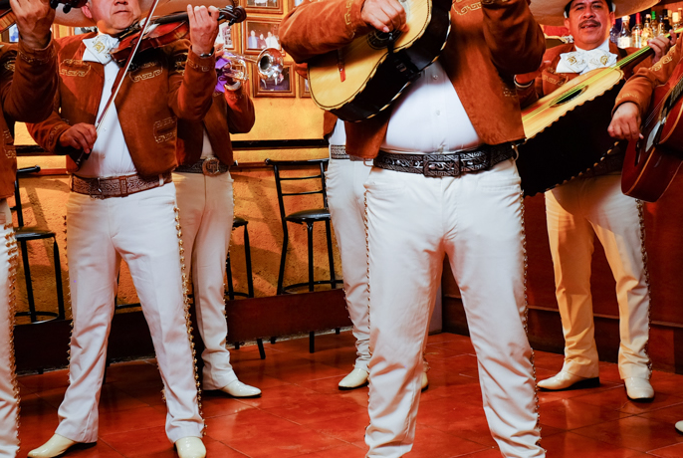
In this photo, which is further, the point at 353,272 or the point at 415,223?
the point at 353,272

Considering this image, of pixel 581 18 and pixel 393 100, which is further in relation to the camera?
pixel 581 18

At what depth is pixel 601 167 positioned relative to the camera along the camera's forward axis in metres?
3.82

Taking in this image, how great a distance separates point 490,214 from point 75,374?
1.82 metres

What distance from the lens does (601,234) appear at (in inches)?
154

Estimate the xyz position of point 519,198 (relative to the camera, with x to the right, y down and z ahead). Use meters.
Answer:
(0.51, -0.09, 2.47)

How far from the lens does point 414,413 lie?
8.42ft

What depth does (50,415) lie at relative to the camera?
3929mm

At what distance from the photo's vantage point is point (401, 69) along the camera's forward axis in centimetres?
231

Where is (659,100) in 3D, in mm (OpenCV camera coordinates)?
(1182, -480, 3198)

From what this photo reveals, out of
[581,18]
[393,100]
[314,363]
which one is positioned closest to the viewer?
[393,100]

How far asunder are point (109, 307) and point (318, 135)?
9.71 feet

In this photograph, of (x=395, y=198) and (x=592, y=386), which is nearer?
(x=395, y=198)

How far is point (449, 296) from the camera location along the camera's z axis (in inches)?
219

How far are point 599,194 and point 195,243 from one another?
6.42 ft

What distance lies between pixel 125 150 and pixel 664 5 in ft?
15.6

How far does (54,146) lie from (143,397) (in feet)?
5.15

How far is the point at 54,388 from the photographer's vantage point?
4.45 metres

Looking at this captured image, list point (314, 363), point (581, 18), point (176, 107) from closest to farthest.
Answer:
point (176, 107) → point (581, 18) → point (314, 363)

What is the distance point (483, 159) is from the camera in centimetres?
240

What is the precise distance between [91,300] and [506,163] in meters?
1.71

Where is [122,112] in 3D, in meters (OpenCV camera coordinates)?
(-0.83, -0.45, 3.24)

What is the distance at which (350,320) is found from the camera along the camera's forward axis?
193 inches
